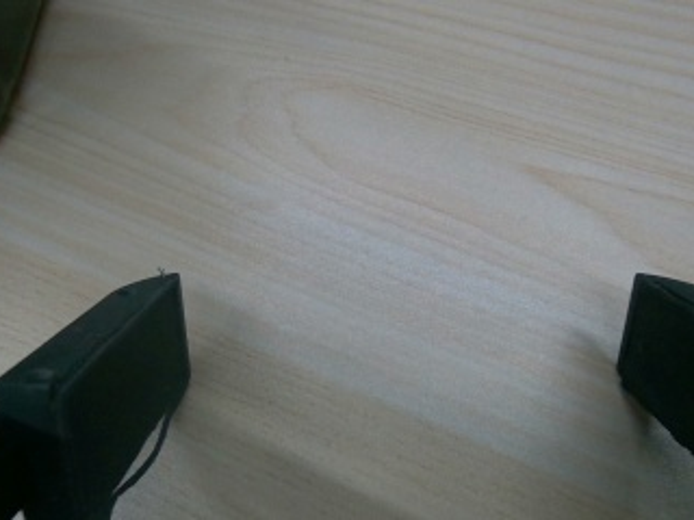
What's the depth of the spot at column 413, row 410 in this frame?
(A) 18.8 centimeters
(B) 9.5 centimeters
B
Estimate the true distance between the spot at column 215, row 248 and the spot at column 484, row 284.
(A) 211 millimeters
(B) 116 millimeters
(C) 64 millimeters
C
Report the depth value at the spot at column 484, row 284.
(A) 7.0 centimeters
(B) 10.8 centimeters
B
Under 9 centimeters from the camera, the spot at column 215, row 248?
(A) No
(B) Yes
A
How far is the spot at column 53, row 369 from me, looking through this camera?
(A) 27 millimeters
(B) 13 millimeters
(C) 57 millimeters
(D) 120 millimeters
C
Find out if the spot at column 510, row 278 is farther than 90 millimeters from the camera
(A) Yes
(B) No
A
